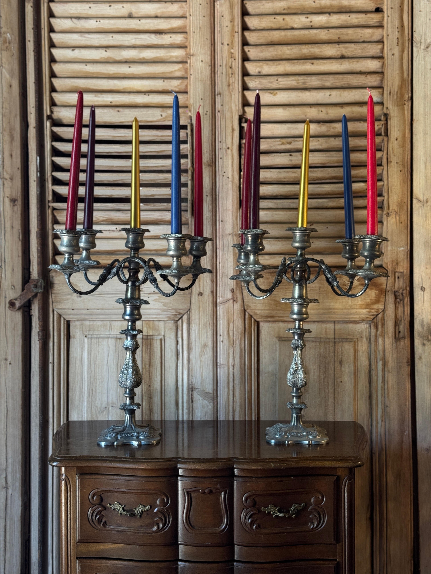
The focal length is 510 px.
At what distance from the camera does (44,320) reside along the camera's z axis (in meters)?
1.63

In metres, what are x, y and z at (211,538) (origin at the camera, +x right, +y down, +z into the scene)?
(-0.01, 0.56, 1.15)

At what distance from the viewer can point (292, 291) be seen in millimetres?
1356

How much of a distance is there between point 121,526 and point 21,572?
68 centimetres

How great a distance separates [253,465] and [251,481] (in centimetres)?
4

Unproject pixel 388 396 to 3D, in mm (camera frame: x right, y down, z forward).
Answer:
(531, 338, 1577)

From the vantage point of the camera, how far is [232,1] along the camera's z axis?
159 centimetres

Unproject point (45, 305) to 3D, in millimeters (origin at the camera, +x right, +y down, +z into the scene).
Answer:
(-539, 57, 1628)

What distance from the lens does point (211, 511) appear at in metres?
1.15

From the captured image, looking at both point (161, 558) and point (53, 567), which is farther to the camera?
point (53, 567)

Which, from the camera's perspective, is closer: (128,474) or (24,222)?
(128,474)

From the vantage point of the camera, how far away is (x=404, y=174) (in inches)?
62.3

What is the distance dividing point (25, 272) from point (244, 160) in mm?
776

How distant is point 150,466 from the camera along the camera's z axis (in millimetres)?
1137

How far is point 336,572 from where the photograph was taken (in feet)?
3.82

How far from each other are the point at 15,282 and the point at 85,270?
17.2 inches

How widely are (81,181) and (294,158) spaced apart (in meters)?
0.68

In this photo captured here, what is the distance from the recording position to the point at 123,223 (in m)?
1.61

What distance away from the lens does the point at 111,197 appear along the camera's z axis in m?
1.64

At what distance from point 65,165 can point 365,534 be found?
1476mm
